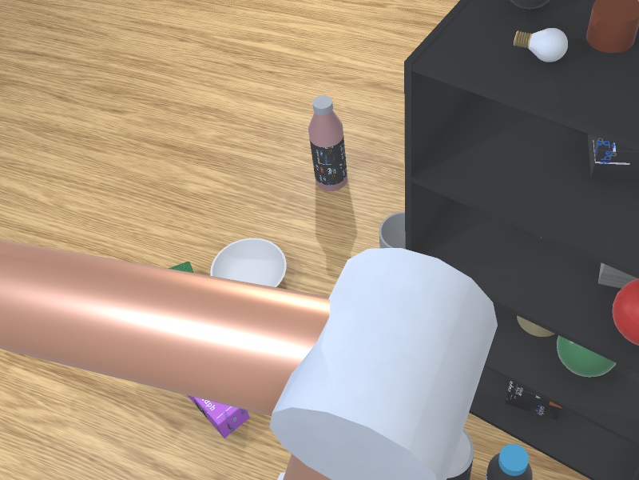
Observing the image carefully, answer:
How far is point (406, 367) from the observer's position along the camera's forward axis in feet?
1.212

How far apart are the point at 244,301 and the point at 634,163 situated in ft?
1.335

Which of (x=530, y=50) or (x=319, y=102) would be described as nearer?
(x=530, y=50)

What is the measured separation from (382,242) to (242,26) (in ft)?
2.364

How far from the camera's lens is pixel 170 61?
1496mm

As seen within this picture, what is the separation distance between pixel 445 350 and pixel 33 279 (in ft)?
0.866

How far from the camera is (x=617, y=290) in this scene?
75.8 cm

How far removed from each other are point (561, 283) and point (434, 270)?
0.415 meters

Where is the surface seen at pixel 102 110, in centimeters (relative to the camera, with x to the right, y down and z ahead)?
(-41.0, -24.4, 142.1)

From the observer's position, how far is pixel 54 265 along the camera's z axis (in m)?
0.481

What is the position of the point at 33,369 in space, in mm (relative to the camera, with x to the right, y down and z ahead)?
(-411, 186, 1082)

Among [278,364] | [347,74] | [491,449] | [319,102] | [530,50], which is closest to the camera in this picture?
[278,364]

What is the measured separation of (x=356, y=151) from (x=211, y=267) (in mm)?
338

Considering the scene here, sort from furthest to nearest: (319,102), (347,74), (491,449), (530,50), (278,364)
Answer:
(347,74) > (319,102) > (491,449) > (530,50) > (278,364)

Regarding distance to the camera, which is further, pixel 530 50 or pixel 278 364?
pixel 530 50

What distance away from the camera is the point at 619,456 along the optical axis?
919 mm

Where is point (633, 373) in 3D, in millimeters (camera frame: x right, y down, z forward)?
(352, 149, 843)

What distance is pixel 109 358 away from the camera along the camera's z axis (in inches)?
17.76

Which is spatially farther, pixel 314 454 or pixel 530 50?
pixel 530 50

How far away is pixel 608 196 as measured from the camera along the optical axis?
666 mm

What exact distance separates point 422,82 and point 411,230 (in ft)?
0.596

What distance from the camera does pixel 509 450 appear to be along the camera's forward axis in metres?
0.800

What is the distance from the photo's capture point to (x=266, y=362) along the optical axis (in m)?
0.405
